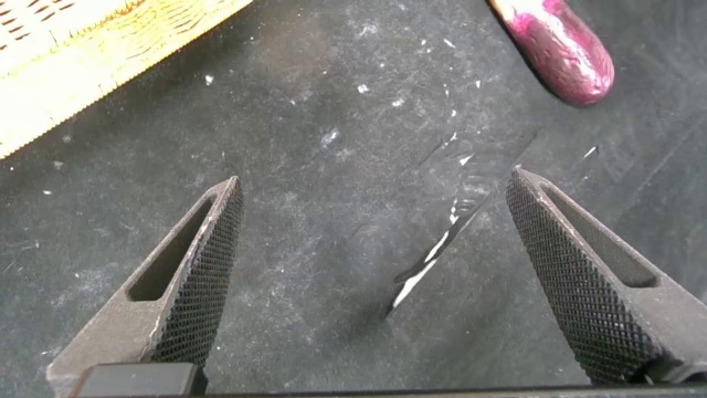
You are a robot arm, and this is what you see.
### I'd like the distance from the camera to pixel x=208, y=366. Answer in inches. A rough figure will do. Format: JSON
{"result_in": 9}

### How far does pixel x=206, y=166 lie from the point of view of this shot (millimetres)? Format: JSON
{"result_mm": 232}

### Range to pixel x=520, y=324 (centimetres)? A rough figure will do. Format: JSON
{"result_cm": 28}

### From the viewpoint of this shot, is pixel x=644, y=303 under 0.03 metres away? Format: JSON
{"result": false}

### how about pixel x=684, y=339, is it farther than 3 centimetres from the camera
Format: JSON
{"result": true}

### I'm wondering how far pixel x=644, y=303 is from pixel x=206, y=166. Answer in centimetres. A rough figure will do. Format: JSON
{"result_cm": 22}

